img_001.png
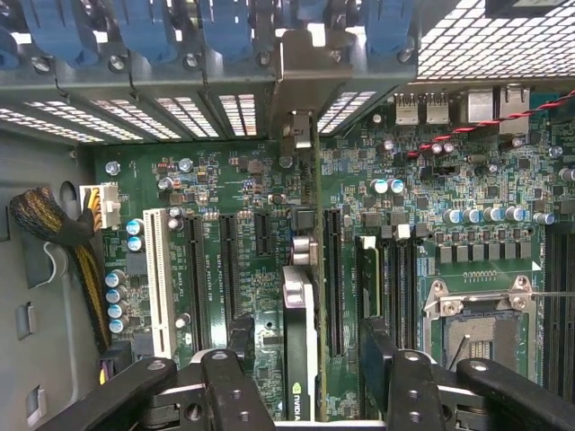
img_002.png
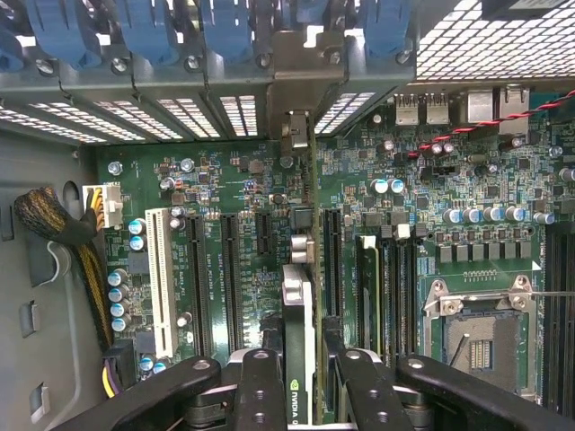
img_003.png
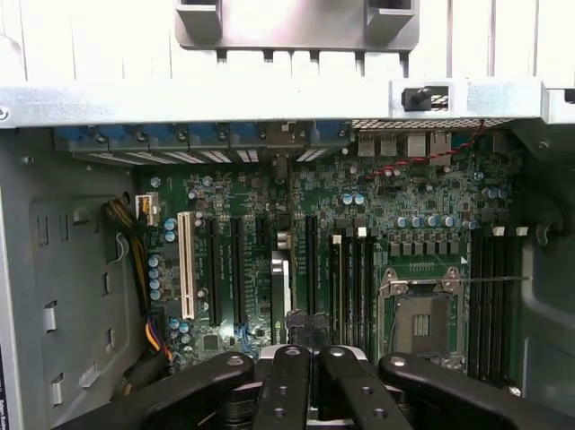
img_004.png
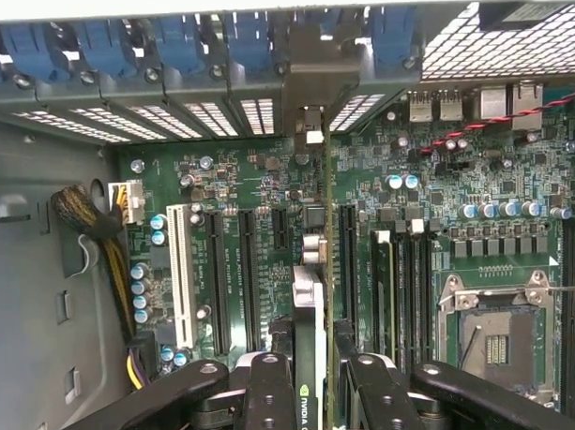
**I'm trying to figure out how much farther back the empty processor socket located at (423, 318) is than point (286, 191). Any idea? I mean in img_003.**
4.1 centimetres.

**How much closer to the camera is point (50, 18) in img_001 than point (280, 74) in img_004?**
3.6 centimetres.

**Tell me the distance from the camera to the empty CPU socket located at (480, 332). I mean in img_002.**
22.6 centimetres.

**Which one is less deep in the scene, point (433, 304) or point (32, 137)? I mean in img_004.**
Point (32, 137).

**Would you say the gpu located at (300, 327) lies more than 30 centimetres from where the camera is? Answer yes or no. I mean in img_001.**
No.

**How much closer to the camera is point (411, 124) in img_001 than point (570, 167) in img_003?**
5.9 centimetres.

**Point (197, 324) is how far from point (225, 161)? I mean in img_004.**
10.4 centimetres.

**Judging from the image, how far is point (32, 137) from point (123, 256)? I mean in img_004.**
8.7 centimetres.

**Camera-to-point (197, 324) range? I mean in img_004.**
23.2 centimetres.

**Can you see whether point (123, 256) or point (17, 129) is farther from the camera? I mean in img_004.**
Point (123, 256).

